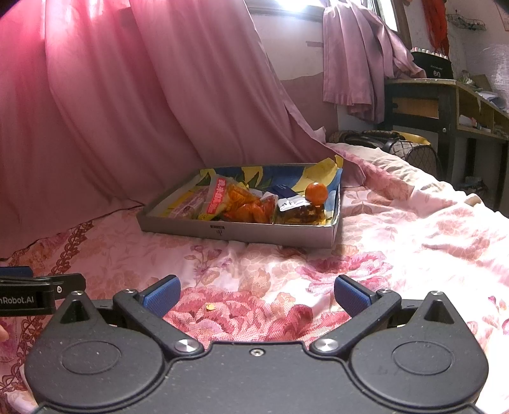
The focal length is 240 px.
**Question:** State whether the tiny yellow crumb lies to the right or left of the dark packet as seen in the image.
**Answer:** left

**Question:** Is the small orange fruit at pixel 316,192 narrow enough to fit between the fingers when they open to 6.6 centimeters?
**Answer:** yep

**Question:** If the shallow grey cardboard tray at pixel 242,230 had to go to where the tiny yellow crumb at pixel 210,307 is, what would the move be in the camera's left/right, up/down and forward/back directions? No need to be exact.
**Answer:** left by 3 centimeters, down by 8 centimeters, back by 9 centimeters

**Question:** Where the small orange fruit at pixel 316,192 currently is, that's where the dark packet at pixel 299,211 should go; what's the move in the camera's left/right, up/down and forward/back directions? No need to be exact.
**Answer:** right by 2 centimeters, up by 3 centimeters, back by 1 centimeter

